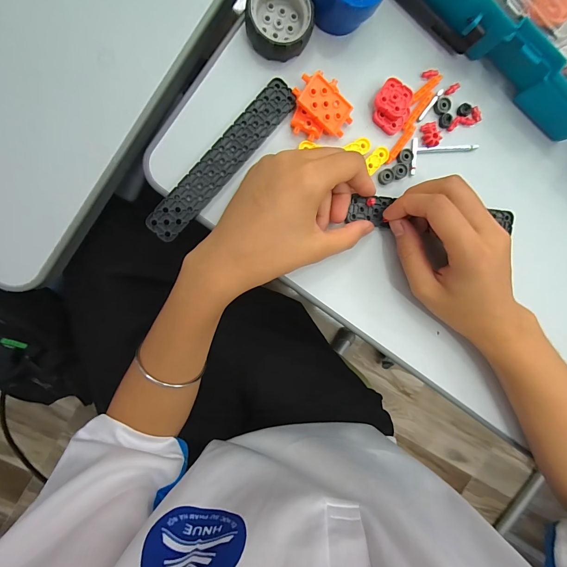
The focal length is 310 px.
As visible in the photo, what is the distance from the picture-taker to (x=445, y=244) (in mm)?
214

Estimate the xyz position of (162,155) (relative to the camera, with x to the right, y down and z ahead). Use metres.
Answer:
(-0.093, -0.098, 0.238)

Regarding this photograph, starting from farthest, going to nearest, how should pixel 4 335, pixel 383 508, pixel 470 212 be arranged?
pixel 4 335 > pixel 383 508 > pixel 470 212

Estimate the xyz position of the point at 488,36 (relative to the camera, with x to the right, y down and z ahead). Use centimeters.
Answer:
(15.7, -19.0, 23.7)

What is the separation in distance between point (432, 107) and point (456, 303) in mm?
163

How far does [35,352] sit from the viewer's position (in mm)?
466

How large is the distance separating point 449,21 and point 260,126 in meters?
0.166

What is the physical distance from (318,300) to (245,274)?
0.274 ft

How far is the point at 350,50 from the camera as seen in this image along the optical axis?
0.810 ft

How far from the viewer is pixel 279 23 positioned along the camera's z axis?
0.233m

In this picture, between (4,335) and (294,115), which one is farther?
(4,335)

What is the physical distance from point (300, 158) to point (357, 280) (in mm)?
119

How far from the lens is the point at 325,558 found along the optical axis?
208mm

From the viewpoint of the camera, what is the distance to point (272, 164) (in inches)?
7.94

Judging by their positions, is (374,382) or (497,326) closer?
(497,326)

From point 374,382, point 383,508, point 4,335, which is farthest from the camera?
point 374,382

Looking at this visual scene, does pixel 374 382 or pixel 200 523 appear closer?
pixel 200 523

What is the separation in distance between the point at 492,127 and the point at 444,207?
4.86 inches

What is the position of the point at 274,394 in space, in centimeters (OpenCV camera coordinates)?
(-1.2, 15.4, 42.9)

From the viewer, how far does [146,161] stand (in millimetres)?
235

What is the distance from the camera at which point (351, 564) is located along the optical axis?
206 millimetres

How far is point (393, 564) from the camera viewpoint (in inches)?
7.75

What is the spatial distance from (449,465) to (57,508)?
45.66 inches
